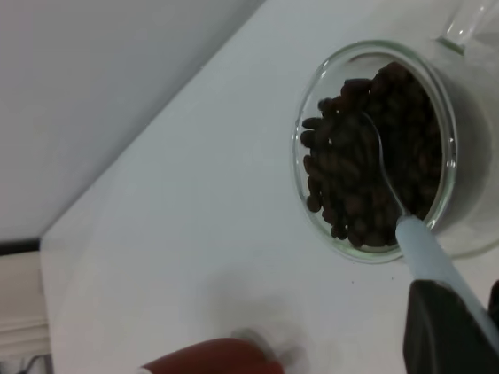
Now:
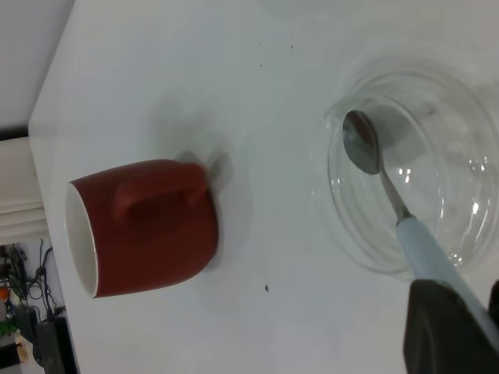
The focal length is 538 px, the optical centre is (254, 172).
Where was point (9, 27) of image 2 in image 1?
[53, 165]
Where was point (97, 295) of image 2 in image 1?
out of view
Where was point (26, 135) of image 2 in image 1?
[36, 249]
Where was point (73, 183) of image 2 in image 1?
[147, 370]
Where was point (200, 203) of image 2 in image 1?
out of view
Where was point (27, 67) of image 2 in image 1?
[57, 194]
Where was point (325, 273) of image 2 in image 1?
out of view
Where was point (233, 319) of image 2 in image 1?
out of view
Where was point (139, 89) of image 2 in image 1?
[196, 252]
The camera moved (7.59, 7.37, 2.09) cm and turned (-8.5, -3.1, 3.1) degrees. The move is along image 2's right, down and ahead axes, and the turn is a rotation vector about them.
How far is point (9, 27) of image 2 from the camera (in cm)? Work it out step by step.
Same point in image 1: (53, 165)
Lens distortion: small
Corrected for the turn = (53, 165) rotated by (8.5, 3.1, -3.1) degrees = (81, 95)
Parallax in x = 81 - 9 = 72 px
Pixels from centre = 81 - 254 = -173 px
Depth = (focal length · move right - pixels from centre · move ahead) / parallax = (538 · 7.59 - (-173) · 2.09) / 72 = (4083.42 - (-361.57)) / 72 = 4444.99 / 72 = 61.7 cm
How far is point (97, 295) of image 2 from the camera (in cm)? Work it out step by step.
Same point in image 1: out of view, so can't triangulate
Depth ≈ 35.9 cm
